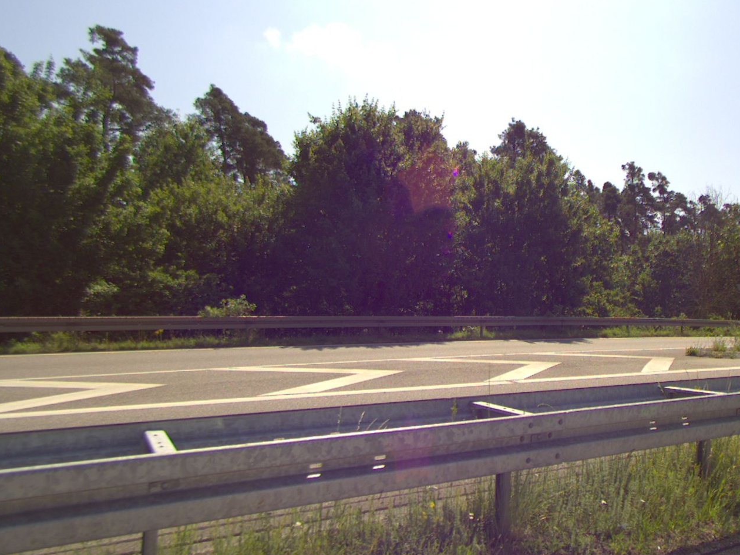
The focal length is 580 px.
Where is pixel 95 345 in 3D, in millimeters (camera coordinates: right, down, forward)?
(-6211, 1510, 14106)

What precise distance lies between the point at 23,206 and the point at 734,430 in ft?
57.4

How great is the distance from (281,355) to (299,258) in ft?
34.6

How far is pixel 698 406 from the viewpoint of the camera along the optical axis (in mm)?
3761

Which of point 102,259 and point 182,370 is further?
point 102,259

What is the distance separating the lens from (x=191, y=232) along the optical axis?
21.0 meters

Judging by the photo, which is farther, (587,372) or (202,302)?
(202,302)

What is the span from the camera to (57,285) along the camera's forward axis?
16.9 metres

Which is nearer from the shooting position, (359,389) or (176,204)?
(359,389)

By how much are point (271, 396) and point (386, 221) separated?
14.5m

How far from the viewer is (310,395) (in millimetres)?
8042

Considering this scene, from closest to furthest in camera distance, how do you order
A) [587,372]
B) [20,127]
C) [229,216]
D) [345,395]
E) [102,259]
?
[345,395], [587,372], [20,127], [102,259], [229,216]

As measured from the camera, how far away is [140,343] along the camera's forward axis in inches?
572

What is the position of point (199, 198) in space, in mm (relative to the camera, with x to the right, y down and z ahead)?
(-6319, -2838, 22938)

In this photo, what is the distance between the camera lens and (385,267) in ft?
71.8

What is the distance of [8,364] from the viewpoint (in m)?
10.9

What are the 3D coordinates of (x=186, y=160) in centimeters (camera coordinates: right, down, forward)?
(-855, -530, 2895)

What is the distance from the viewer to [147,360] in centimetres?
1163

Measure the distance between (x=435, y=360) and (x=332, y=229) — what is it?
32.3 ft

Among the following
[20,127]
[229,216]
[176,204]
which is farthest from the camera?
[176,204]

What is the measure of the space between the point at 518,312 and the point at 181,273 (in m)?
13.8

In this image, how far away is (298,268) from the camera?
22.4m

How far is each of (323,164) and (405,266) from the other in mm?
4806
